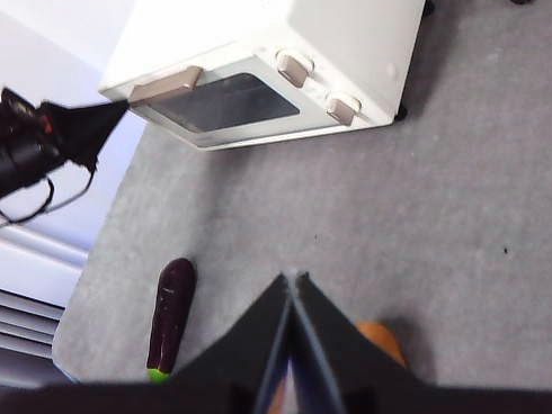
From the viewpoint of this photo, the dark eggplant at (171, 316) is 26 inches away.
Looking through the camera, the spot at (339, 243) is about 22 inches away.
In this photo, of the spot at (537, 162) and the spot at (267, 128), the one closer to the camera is the spot at (537, 162).
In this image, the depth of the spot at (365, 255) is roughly 20 inches.
